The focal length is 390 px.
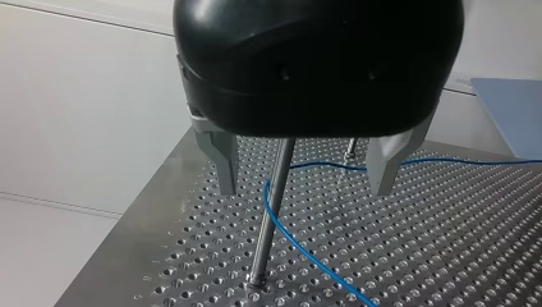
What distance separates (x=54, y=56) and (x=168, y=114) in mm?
376

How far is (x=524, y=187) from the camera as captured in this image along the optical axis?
2.072ft

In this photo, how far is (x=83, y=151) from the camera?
1330mm

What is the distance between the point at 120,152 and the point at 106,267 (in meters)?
1.103

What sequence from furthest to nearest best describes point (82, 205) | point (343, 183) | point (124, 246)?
point (82, 205)
point (343, 183)
point (124, 246)

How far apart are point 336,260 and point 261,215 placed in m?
0.093

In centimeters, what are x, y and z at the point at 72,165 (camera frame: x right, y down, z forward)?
(-70.6, 0.0, 135.5)

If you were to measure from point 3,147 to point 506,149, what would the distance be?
1.689 m

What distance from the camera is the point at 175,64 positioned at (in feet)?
3.903

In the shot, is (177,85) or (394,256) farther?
(177,85)

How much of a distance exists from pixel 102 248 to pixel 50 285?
3.164 feet

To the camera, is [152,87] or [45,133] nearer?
[152,87]

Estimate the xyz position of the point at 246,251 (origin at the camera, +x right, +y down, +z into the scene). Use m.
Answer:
(-0.027, 0.078, 0.352)

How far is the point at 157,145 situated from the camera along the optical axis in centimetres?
130.8

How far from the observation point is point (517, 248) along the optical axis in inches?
17.68

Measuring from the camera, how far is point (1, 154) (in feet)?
4.423

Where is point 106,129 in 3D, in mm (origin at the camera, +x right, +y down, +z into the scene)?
(-559, -119, 1290)

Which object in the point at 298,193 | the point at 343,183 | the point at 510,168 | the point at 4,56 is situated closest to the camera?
the point at 298,193

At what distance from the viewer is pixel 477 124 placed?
1.233m

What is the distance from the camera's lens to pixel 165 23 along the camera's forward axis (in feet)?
3.774

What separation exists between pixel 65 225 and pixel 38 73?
51.2cm

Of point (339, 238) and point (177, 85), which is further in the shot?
point (177, 85)

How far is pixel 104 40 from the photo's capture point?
116.7 cm
